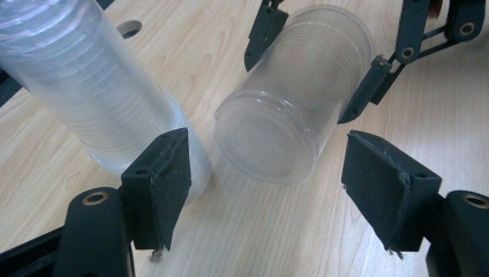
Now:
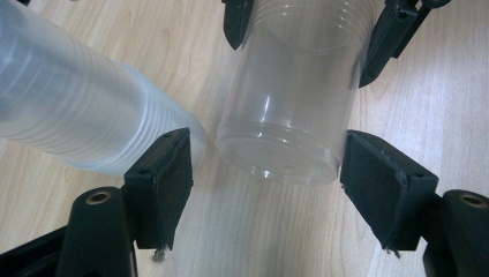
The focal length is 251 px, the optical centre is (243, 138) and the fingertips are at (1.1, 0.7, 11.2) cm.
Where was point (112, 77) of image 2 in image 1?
[151, 88]
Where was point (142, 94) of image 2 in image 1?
[172, 113]
